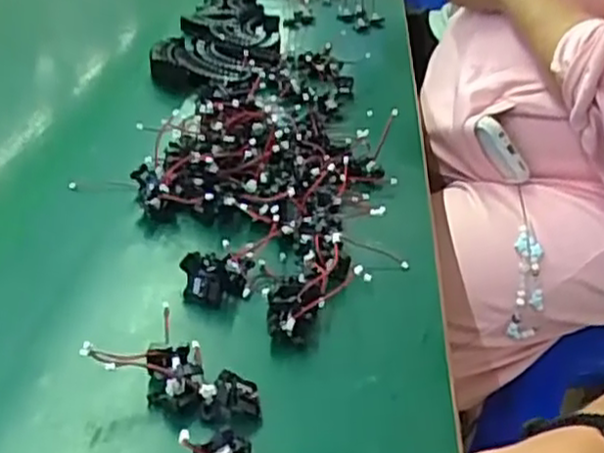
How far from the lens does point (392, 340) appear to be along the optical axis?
1.503 ft

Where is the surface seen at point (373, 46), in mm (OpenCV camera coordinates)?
(101, -254, 1022)

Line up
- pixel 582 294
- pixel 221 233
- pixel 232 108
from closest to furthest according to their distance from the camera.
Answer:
pixel 221 233, pixel 232 108, pixel 582 294

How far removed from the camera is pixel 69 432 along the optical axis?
1.243 feet

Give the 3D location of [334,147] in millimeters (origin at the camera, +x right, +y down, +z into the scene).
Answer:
(29, -71, 653)

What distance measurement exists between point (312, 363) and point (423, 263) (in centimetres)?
13.4

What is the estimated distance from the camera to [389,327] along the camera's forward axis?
47.0 centimetres

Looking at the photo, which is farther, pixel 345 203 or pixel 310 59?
pixel 310 59

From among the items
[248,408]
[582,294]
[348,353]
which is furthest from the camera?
[582,294]

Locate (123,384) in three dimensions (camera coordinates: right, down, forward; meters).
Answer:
(-0.098, 0.087, 0.410)

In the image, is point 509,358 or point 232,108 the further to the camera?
point 509,358

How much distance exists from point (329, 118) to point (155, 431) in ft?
1.334

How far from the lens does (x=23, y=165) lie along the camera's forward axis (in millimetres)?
594

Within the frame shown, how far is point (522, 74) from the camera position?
712mm

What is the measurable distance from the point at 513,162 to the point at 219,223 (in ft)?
1.091

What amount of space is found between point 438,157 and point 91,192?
0.393m

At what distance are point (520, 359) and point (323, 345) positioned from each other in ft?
1.331

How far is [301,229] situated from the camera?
52.6cm

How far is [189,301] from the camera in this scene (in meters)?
0.471

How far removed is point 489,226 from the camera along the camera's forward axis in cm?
73.7

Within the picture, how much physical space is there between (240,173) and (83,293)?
16.4 centimetres

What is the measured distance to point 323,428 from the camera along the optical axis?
39.5 cm

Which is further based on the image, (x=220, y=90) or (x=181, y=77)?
(x=181, y=77)
